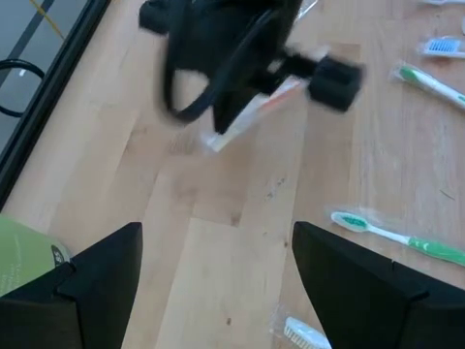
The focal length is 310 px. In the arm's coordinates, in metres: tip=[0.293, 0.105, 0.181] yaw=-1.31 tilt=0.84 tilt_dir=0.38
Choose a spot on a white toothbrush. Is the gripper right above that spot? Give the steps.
White toothbrush: at (451, 47)
Going straight down, the gripper lands at: (227, 297)
Error right in the image ≈ 0.256 m
Error up in the image ≈ 0.245 m
Image right, in the arm's axes = (cos(yaw), sin(yaw)) = (cos(-1.31), sin(-1.31)) = (0.258, -0.966)
Image up, in the arm's axes = (-sin(yaw), cos(yaw)) = (0.966, 0.258)
Move = error right * image right + error up * image up = 0.256 * (0.258, -0.966) + 0.245 * (0.966, 0.258) = (0.303, -0.184) m
New position = tip + move = (0.293, 0.105) + (0.303, -0.184) = (0.596, -0.079) m
Length of the move = sqrt(0.303^2 + (-0.184)^2) = 0.354 m
Lined up (within 0.02 m)? 0.354 >= 0.02, so no
